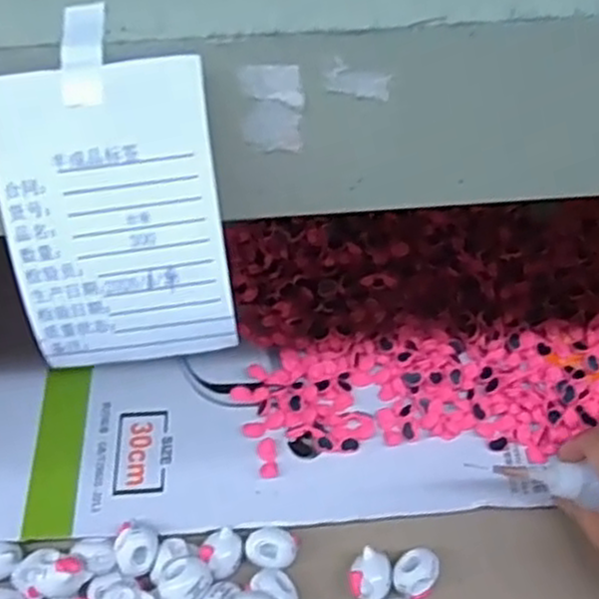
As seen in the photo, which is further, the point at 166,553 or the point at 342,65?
the point at 166,553

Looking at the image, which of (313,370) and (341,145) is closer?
(341,145)

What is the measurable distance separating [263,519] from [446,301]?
0.171m

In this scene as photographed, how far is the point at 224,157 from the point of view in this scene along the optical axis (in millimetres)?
220

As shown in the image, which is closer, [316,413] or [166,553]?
[166,553]

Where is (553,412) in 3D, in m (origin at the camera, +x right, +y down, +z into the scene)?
(0.142, 0.063, 0.415)

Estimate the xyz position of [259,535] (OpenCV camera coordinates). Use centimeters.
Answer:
(-2.1, 12.3, 38.5)

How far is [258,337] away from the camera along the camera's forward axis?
46.6 centimetres

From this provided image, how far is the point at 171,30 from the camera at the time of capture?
19.8cm

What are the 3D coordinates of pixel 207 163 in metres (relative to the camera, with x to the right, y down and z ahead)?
(-0.022, -0.032, 0.197)

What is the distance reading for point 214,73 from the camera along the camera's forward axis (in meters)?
0.201

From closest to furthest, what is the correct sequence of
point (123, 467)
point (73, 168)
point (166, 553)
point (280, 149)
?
1. point (73, 168)
2. point (280, 149)
3. point (166, 553)
4. point (123, 467)

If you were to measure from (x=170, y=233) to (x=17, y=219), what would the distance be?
1.43 inches

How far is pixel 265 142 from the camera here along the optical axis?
0.219m

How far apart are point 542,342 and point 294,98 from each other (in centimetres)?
29.3

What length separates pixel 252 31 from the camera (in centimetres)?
19.6

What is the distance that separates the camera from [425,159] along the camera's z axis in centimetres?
22.7

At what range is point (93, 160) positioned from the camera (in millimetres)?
195

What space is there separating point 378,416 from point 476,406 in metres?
0.056

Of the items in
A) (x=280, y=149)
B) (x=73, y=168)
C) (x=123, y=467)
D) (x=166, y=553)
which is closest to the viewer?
(x=73, y=168)

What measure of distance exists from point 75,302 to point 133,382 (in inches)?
10.23

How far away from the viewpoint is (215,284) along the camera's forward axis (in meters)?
0.201

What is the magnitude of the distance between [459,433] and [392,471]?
0.044 m
